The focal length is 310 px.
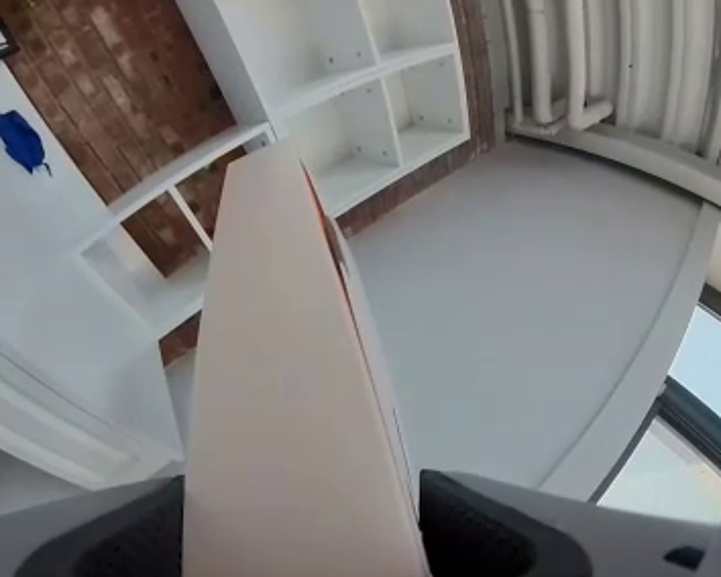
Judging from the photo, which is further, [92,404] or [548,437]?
[548,437]

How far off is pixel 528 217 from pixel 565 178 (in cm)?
39.9

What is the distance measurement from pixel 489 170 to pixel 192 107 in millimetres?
1310

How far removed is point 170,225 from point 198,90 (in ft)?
1.319

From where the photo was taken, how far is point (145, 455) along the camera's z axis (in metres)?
0.363

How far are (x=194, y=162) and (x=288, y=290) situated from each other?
2.001 ft

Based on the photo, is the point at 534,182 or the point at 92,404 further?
the point at 534,182

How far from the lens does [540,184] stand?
1.303 m

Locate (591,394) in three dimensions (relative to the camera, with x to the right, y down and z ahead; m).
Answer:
(0.570, 0.236, 0.646)

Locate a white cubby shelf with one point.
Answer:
(316, 39)

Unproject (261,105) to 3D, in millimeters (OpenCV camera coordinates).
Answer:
(-194, -391, 588)

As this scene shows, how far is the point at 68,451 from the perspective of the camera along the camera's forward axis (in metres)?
0.274

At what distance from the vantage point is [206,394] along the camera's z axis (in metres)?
0.087

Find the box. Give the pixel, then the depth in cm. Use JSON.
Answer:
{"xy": [300, 488], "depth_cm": 6.4}

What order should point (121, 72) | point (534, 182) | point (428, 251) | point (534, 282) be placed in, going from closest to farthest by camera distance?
point (121, 72), point (534, 282), point (428, 251), point (534, 182)

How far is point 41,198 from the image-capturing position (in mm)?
471

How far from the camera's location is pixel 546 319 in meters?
0.827

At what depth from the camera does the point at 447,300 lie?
0.953 meters

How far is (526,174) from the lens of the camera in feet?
4.531
